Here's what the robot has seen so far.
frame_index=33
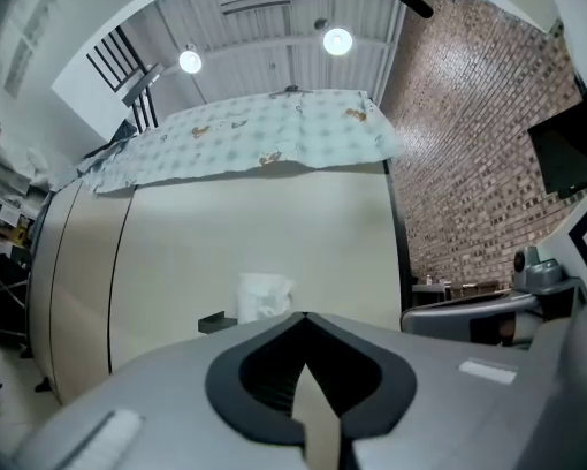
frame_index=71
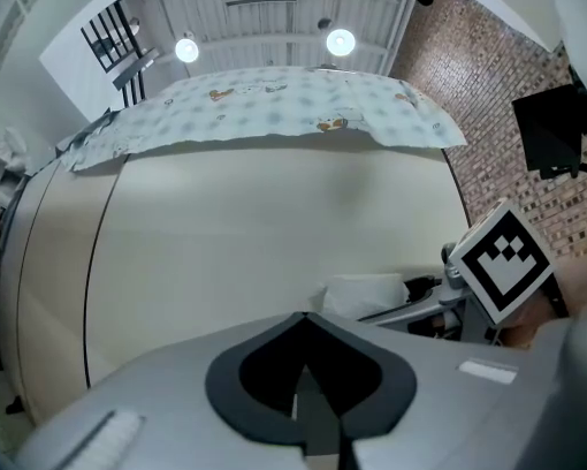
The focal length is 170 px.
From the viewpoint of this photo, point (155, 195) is 33 cm away.
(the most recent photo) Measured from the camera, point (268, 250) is 28 cm away.
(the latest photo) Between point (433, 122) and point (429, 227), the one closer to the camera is point (429, 227).
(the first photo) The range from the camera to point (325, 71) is 316 cm.
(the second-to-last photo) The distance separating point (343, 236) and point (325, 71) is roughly 485 cm.
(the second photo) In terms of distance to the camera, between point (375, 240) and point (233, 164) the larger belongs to point (233, 164).
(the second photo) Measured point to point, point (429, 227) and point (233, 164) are 42 cm apart.
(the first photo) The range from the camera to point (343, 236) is 39 cm.
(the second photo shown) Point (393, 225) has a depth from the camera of 28 cm.
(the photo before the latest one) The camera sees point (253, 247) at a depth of 41 cm.
